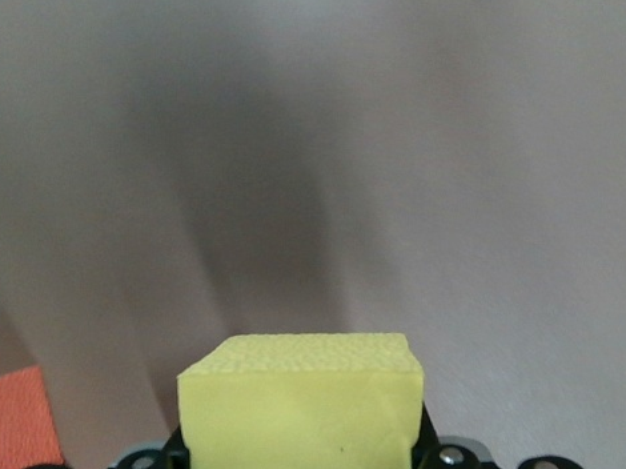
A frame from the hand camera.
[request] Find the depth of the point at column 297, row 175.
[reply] 299 mm
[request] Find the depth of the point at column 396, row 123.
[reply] 292 mm
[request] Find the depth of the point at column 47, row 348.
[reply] 316 mm
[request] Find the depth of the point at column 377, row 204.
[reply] 291 mm
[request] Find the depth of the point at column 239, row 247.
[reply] 301 mm
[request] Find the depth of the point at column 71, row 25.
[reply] 325 mm
